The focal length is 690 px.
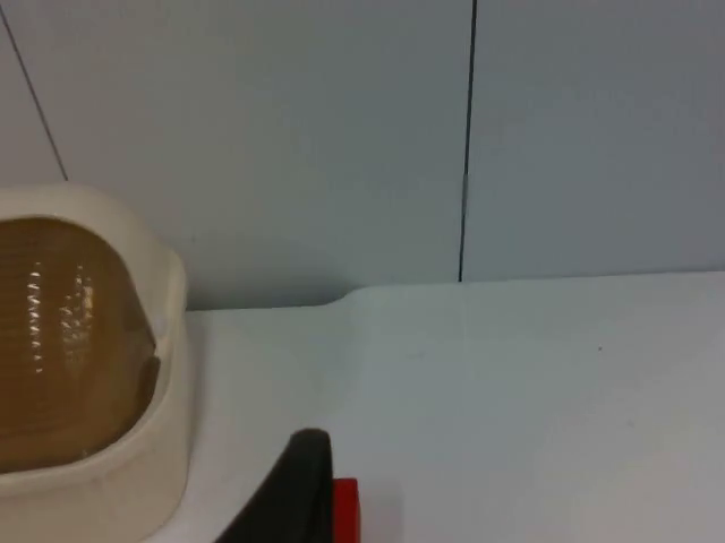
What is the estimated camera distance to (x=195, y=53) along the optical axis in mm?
560

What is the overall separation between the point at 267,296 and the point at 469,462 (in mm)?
293

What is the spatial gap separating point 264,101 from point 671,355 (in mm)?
447

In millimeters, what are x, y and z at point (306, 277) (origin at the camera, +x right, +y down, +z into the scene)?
(-59, -15, 739)

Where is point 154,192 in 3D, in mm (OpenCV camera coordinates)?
(-195, -93, 656)

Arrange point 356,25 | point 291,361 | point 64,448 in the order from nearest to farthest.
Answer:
point 64,448 < point 356,25 < point 291,361

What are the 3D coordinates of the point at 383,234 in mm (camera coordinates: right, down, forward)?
(23, -57, 698)

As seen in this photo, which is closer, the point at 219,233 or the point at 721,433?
the point at 721,433

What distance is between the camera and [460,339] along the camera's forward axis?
0.699 m

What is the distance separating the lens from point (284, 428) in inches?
24.81

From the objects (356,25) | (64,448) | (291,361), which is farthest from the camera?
(291,361)

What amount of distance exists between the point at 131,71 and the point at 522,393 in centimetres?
44.2

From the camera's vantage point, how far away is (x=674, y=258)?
0.736 metres

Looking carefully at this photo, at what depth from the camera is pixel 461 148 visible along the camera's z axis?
0.628 m

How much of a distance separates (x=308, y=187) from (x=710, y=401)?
16.29 inches

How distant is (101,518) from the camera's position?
1.685ft

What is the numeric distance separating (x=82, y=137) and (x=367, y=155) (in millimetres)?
253

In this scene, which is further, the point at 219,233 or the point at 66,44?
the point at 219,233

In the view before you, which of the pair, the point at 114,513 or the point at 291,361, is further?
the point at 291,361

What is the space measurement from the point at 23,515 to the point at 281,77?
0.387 m

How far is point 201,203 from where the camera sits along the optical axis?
666 mm

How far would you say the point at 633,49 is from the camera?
56.4 cm

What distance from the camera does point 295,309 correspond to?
74.9 centimetres
